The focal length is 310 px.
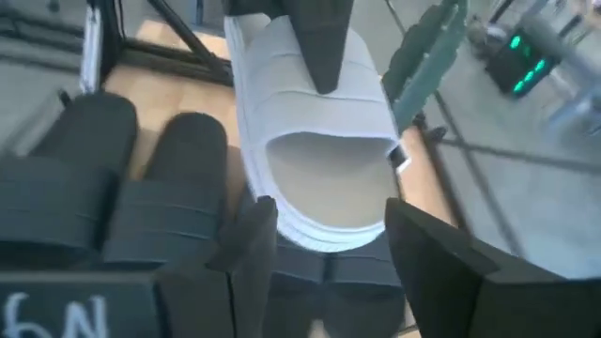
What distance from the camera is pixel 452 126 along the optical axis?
2749 millimetres

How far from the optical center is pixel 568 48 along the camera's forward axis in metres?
3.34

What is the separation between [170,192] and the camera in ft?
0.81

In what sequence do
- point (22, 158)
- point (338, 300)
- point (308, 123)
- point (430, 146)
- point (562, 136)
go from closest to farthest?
point (308, 123)
point (22, 158)
point (338, 300)
point (430, 146)
point (562, 136)

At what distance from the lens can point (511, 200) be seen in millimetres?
2336

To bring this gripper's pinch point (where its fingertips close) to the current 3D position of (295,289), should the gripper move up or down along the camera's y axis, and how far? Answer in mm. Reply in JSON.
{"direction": "down", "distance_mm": 85}

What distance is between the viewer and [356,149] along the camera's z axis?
17.5 centimetres

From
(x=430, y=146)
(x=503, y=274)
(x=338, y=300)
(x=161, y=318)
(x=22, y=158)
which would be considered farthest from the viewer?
(x=430, y=146)

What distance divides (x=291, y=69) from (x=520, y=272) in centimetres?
14.4

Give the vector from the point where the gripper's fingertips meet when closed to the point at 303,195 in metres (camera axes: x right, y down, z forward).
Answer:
(-0.008, -0.005, 0.047)

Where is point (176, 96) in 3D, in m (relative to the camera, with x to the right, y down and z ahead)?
(-0.246, -0.145, 0.613)

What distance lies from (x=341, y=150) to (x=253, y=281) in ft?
0.34

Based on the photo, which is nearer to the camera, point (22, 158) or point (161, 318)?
point (161, 318)

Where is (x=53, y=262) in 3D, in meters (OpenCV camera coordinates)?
(-0.177, 0.068, 0.219)

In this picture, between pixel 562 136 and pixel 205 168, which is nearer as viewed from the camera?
pixel 205 168

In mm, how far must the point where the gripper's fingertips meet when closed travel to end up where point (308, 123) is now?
68

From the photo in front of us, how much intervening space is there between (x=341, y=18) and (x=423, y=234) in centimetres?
12.7

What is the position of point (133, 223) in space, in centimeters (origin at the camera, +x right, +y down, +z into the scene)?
(-12.4, 4.2, 22.9)

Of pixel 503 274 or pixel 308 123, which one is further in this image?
pixel 308 123

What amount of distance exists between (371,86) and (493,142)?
3.13 m

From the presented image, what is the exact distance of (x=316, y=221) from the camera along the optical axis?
0.15 meters

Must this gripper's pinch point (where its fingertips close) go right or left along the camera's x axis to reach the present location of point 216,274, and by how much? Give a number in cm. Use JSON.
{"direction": "left", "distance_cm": 2.7}

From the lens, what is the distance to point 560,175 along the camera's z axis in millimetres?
2769

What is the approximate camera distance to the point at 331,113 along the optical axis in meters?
0.17

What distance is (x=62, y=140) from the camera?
0.895ft

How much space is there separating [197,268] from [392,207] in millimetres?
65

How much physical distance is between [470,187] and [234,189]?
7.812 feet
